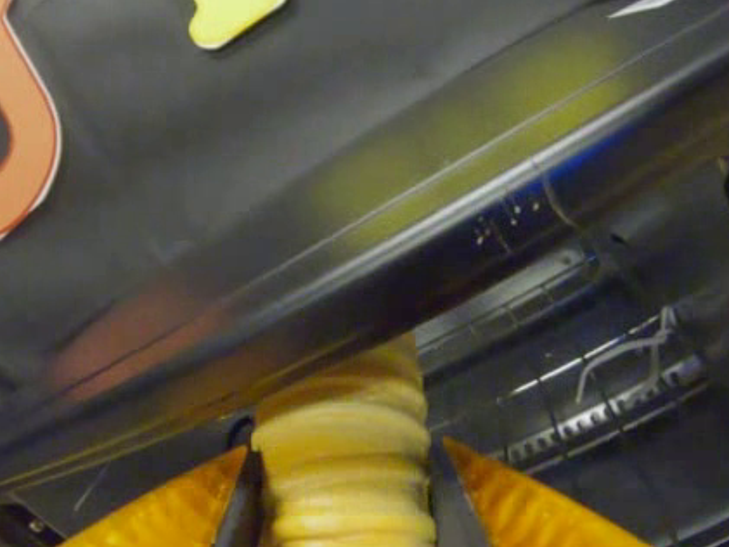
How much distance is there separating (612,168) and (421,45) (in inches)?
17.85

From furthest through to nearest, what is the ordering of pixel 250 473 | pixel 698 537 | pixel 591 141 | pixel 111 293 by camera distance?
pixel 111 293
pixel 698 537
pixel 250 473
pixel 591 141

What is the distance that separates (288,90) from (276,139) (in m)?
0.054

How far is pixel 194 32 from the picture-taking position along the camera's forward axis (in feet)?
1.653

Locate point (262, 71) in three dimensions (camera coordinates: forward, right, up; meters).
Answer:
(0.503, -0.097, 0.220)

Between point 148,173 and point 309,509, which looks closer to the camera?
point 309,509

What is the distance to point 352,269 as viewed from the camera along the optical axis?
86 mm

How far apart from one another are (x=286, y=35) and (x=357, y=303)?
1.602ft

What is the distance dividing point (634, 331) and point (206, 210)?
1.382 ft

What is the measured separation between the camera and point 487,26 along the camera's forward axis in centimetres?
45.8

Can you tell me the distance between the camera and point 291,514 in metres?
0.120

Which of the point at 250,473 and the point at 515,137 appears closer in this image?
the point at 515,137

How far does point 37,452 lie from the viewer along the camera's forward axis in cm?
11.3

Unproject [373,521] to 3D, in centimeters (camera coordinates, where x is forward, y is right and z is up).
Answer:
(11.6, 0.2, -6.4)

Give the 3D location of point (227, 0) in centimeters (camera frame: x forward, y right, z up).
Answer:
(49.2, -13.5, 31.0)

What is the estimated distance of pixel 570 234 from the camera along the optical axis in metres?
0.081

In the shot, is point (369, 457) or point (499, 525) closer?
point (499, 525)

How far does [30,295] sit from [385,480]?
24.41 inches

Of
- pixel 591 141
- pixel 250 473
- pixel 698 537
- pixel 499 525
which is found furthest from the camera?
pixel 698 537

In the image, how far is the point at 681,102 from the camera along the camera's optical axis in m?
0.071

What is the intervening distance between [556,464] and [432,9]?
17.36 inches

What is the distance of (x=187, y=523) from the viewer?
0.345ft

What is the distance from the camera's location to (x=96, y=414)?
10.4cm
